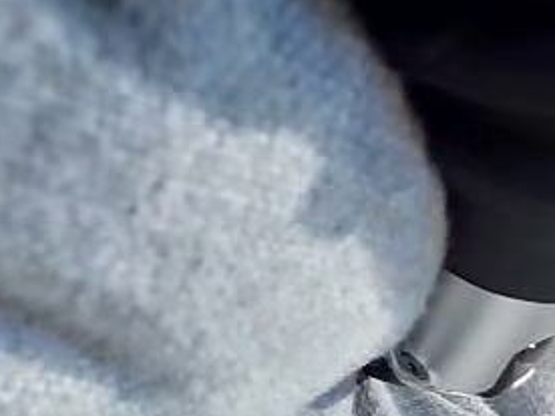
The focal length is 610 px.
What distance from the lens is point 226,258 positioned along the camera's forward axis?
0.220 feet

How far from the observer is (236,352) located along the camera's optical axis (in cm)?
7.2

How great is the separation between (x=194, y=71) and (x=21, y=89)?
0.62 inches

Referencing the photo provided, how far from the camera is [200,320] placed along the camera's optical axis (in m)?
0.07

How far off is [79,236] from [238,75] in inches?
0.87

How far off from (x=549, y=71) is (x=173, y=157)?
0.124 feet

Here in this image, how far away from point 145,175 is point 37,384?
24 mm

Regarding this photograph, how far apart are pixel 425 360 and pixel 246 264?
4.3cm

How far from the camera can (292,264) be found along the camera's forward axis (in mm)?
72

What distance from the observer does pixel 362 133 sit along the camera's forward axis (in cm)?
7.2

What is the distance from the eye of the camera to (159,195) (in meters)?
0.06

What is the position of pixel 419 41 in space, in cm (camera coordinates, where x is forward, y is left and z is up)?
(6.7, -1.5, 1.8)

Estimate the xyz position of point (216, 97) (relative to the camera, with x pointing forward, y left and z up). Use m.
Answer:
(0.060, 0.006, 0.011)

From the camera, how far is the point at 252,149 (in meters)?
0.06

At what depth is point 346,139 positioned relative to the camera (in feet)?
0.23

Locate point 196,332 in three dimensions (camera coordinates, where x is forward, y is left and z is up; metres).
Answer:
(0.069, 0.009, -0.014)

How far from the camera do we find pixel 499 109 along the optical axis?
67mm
